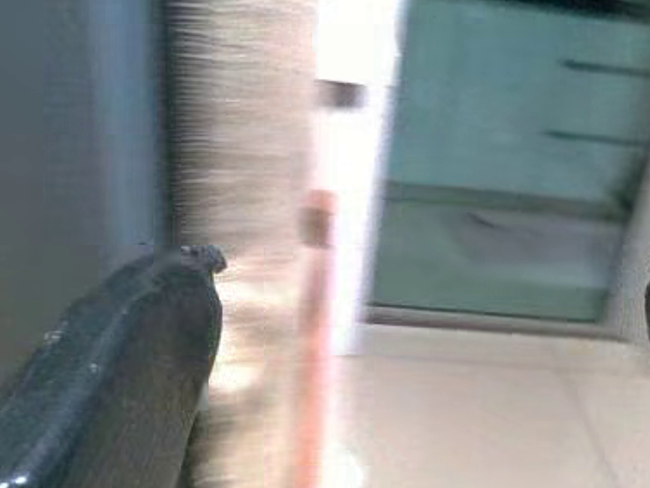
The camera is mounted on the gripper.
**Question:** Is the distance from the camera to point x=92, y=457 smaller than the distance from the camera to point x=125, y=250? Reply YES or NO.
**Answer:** YES

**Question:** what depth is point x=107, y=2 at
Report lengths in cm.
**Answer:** The depth is 17.3 centimetres.

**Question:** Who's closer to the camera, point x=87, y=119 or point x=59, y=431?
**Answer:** Pretty sure it's point x=59, y=431.

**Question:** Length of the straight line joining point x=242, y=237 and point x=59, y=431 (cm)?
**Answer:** I get 14.7 centimetres.

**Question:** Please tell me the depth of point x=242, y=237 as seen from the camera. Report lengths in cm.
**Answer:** The camera is 20.9 centimetres from point x=242, y=237.

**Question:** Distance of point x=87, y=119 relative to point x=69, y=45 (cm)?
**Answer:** About 1.9 centimetres.

